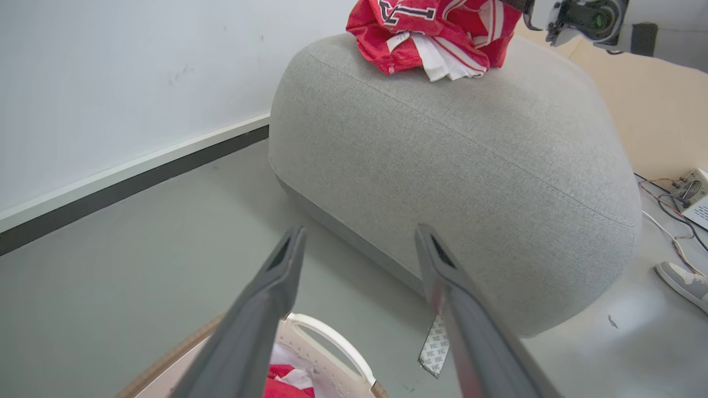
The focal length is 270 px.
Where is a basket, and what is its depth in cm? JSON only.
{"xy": [316, 355], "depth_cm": 30.2}
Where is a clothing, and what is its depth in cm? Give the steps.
Location: (438, 35)
Edge pixels: (357, 40), (510, 40)
Span in pixels = 510 - 357 = 153 px
Physical span ~ 20.6 cm
Depth = focal length * physical span / span in pixels = 270 * 20.6 / 153 = 36.4 cm
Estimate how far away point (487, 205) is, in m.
0.319
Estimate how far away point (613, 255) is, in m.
0.295
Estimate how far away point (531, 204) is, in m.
0.303
